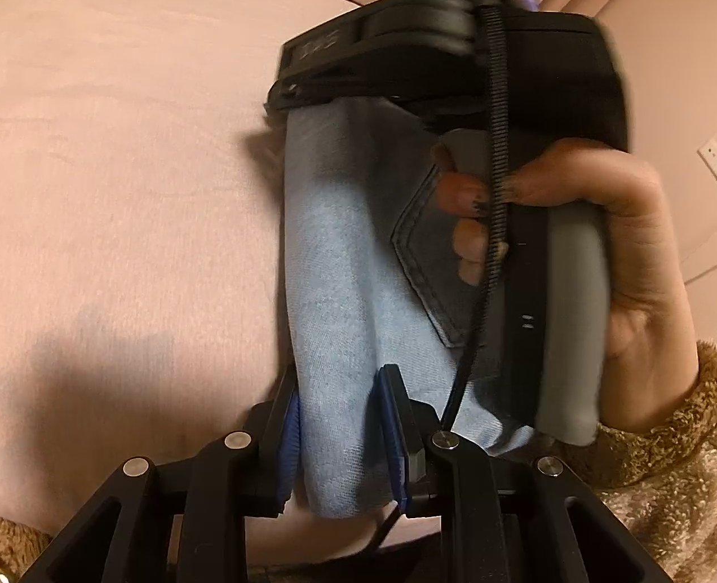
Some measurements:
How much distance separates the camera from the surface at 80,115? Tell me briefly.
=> Somewhere near 4.4 inches.
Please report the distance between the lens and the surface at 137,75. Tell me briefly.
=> About 5.6 inches from the camera.
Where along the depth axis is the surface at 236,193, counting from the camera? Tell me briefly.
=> 5.7 inches.
